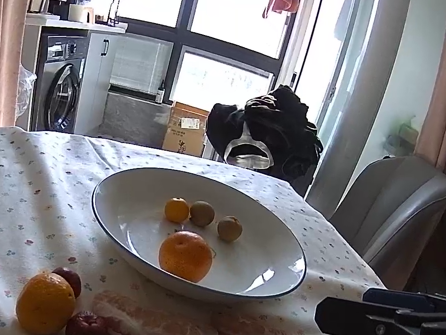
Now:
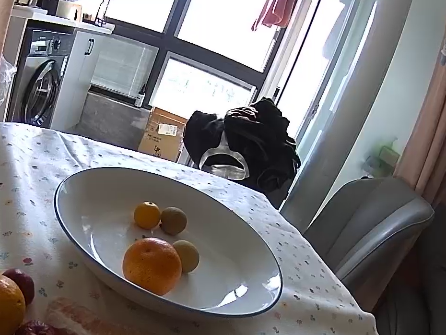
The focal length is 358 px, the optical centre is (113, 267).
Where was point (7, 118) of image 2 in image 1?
[31, 125]
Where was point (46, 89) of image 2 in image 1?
[67, 93]
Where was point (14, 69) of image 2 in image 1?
[34, 76]
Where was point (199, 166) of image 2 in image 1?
[224, 158]
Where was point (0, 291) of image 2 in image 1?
[53, 287]
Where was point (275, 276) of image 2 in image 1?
[300, 259]
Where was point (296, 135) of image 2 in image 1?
[316, 119]
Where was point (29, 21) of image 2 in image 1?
[44, 28]
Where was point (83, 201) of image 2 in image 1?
[118, 202]
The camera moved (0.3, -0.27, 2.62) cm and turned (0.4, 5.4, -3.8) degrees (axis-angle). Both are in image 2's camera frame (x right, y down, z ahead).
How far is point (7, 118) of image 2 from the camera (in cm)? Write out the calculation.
In image 1: (31, 125)
Lens distortion: too large to triangulate
Estimated depth ≈ 156.6 cm
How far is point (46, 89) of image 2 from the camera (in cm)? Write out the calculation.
In image 1: (67, 93)
Lens distortion: too large to triangulate
Estimated depth ≈ 177.6 cm
